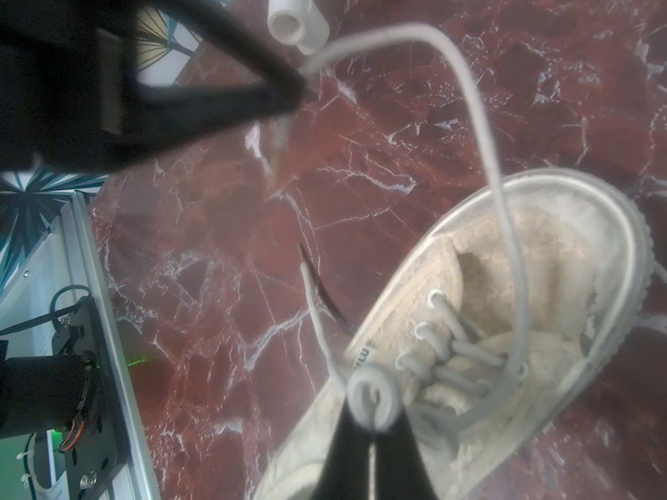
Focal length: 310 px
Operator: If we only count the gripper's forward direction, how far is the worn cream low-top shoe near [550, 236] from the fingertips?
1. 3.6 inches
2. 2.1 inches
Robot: 2. 2.1 inches
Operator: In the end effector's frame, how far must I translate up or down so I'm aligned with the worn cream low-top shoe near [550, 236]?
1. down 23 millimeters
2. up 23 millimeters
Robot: 2. up 23 millimeters
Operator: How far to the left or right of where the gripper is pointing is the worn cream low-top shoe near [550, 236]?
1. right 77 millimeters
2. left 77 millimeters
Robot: 1. right 77 millimeters
